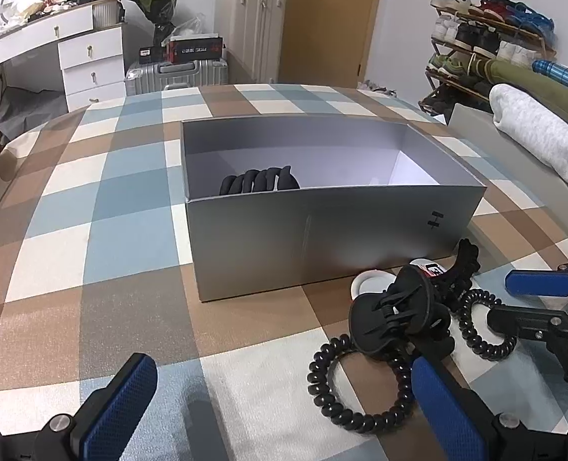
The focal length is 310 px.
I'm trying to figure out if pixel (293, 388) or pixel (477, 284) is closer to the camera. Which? pixel (293, 388)
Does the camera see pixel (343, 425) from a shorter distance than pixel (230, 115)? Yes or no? Yes
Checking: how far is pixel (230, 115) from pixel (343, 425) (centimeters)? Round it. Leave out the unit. 37
